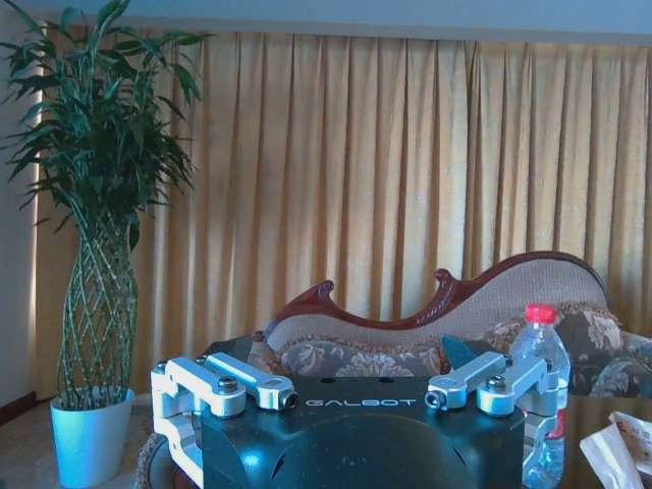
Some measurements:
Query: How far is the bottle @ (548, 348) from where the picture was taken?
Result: roughly 0.46 meters
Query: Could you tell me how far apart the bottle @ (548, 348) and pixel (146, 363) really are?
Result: roughly 2.46 meters
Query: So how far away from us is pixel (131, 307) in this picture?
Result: roughly 1.88 meters
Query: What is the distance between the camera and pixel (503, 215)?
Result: roughly 2.51 meters
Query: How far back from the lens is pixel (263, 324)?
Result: roughly 2.49 meters
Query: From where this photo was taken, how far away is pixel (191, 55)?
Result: roughly 2.46 meters
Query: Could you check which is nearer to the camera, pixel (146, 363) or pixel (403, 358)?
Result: pixel (403, 358)
